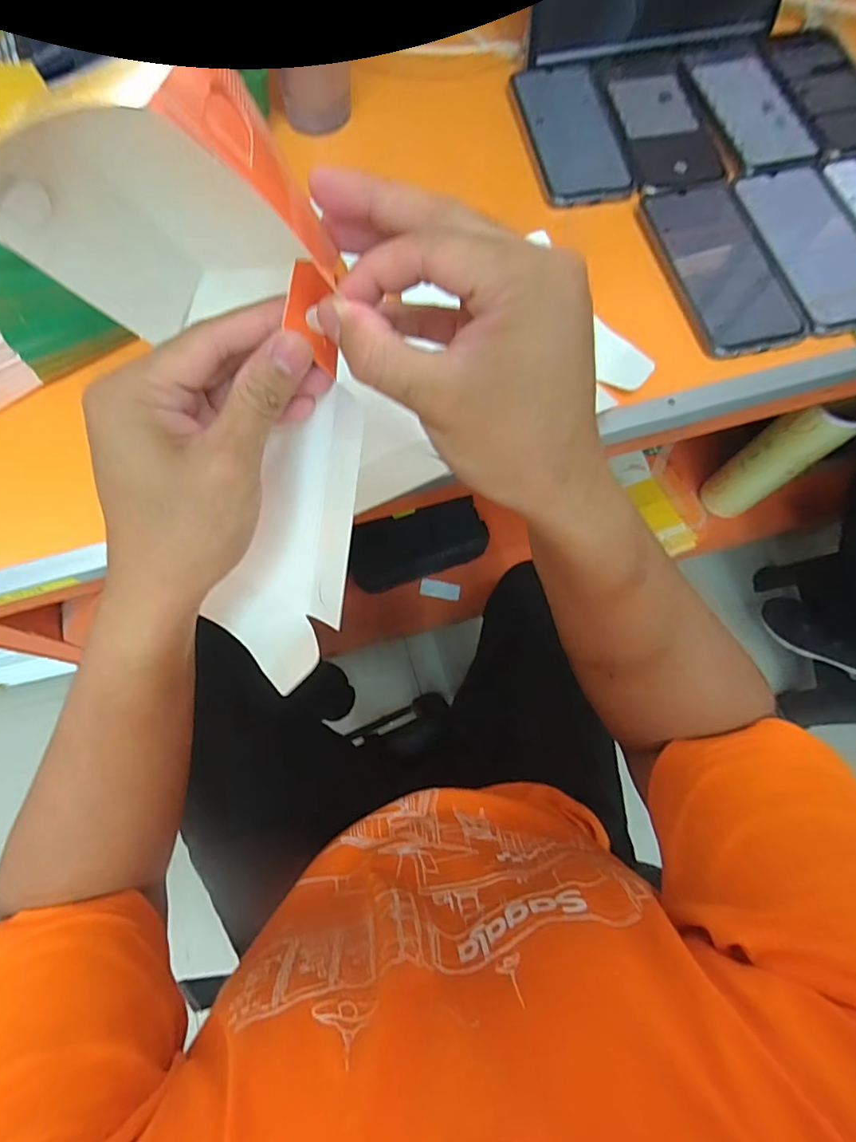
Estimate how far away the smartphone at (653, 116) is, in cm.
47.2
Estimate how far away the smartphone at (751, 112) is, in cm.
47.2
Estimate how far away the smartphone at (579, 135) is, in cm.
47.0
